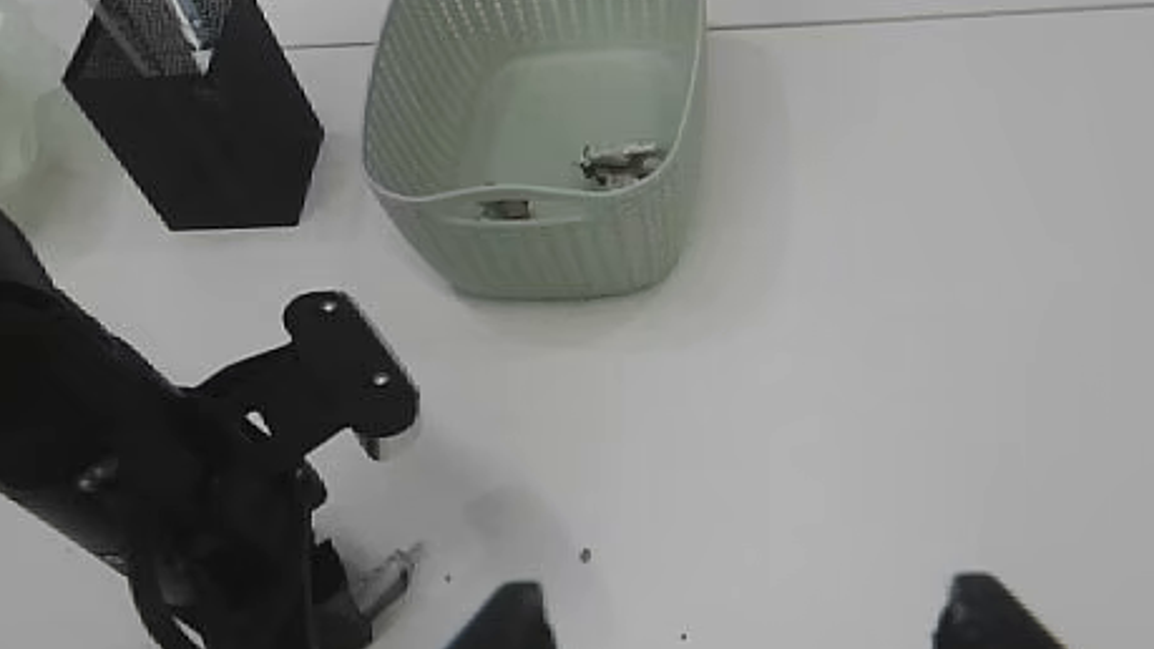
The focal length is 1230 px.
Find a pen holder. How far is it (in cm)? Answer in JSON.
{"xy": [219, 144], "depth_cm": 61.1}
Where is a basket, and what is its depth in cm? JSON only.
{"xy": [536, 44], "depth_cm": 71.3}
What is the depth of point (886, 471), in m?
0.550
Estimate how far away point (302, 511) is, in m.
0.444
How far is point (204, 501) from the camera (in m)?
0.410
